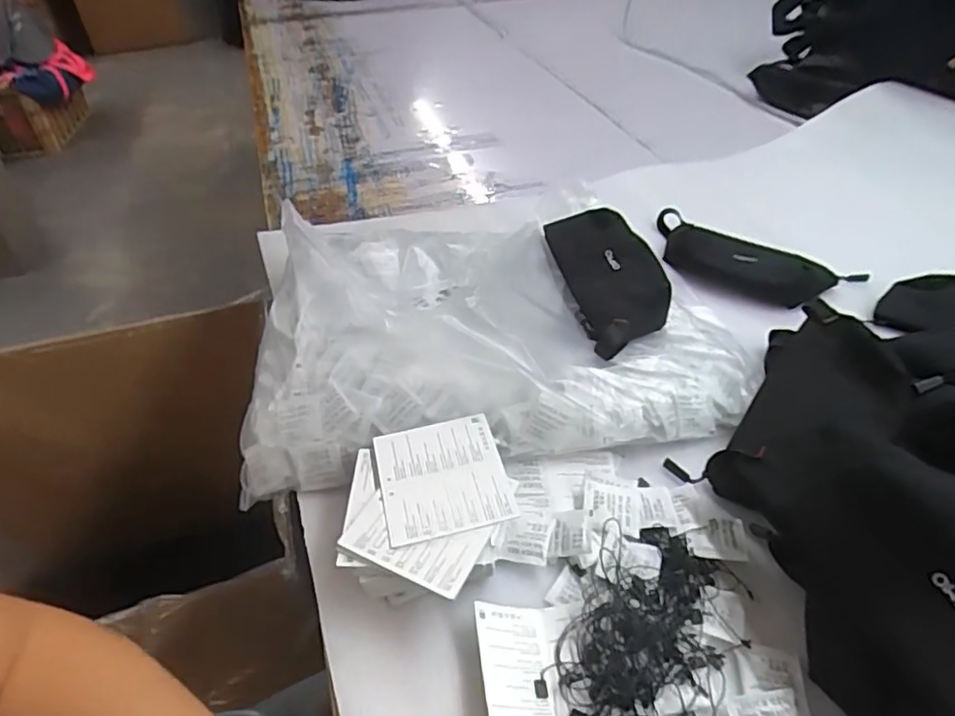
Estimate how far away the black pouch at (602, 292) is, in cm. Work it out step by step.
Edges: (586, 210), (642, 337)
Actual size ≈ 14.2 cm
Size in pixels = sqrt((642 - 586)^2 + (337 - 210)^2) = 139 px
Focal length ≈ 620 px
Depth = focal length * actual size / size in pixels = 620 * 14.2 / 139 = 63.3 cm
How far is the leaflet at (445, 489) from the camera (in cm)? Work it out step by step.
Edges: (381, 495), (504, 468)
Actual size ≈ 9.2 cm
Size in pixels = sqrt((504 - 381)^2 + (495 - 468)^2) = 126 px
Depth = focal length * actual size / size in pixels = 620 * 9.2 / 126 = 45.3 cm
